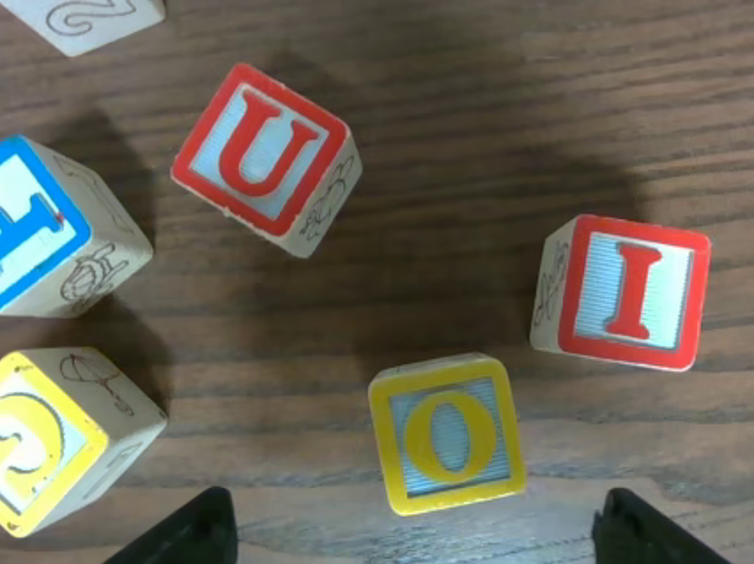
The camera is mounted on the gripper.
- To help someone find the yellow block @ x=15, y=444, should I tell them to look right of the yellow lettered cube @ x=445, y=414 in the image?
- No
- If the yellow lettered cube @ x=445, y=414 slides right in the image, does the sideways gap between it and the pale block @ x=55, y=423 get smaller?
- No
- If a rail moved the gripper sideways until it reached the yellow block @ x=15, y=444, would it carry the gripper right or left in the camera image?
- Left
